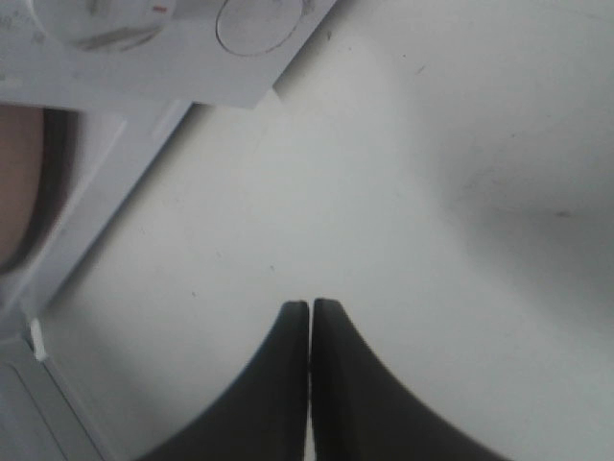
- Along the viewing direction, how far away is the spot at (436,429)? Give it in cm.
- That's 6.6 cm.
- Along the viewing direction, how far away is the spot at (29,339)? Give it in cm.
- That's 43.0 cm.
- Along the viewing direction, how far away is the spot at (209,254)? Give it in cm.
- That's 27.6 cm.
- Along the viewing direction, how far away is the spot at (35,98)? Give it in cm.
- That's 16.1 cm.
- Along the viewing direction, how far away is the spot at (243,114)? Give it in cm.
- That's 25.2 cm.
